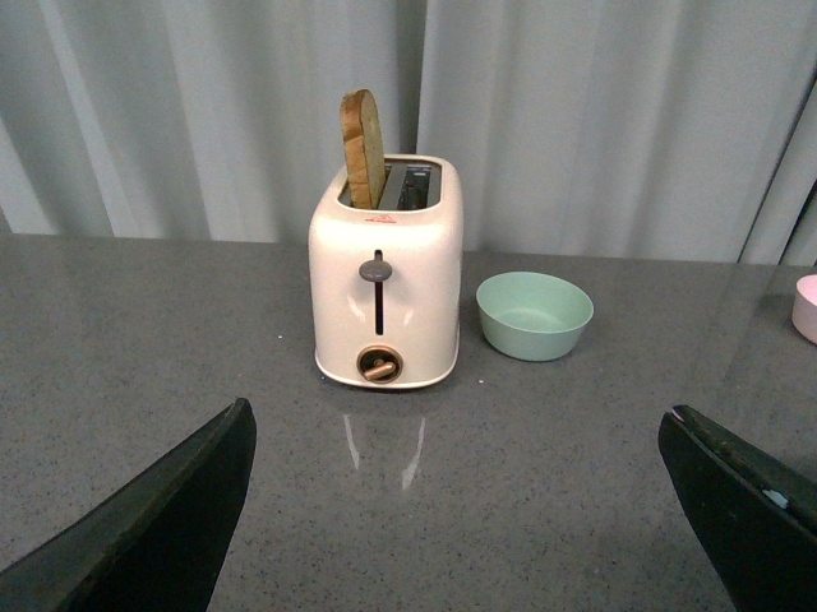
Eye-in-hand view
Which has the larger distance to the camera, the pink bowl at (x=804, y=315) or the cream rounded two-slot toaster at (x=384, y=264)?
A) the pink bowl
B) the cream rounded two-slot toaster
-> A)
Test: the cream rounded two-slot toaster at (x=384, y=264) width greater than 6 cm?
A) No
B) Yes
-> B)
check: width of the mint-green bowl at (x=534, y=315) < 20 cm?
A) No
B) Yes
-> B)
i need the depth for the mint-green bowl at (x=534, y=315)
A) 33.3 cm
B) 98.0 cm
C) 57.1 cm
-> C)
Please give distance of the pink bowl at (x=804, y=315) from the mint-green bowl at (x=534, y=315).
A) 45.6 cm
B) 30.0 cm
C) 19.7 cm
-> B)
